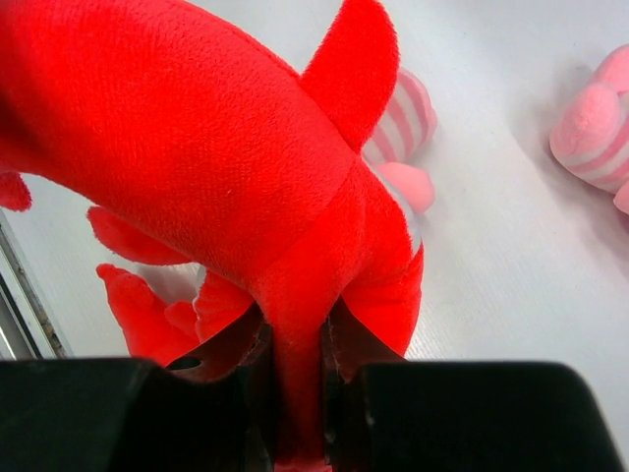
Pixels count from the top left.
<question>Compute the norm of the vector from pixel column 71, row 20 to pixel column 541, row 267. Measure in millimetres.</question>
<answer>approx. 344 mm</answer>
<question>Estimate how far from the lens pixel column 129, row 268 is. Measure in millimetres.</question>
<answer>approx. 319 mm</answer>
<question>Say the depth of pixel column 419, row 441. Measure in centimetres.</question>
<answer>approx. 3.0 cm</answer>
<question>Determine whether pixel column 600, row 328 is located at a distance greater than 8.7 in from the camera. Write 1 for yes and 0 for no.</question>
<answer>1</answer>
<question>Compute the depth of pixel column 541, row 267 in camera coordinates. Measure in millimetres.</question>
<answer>approx. 320 mm</answer>
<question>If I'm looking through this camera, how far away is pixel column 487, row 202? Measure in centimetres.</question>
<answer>approx. 32.4 cm</answer>
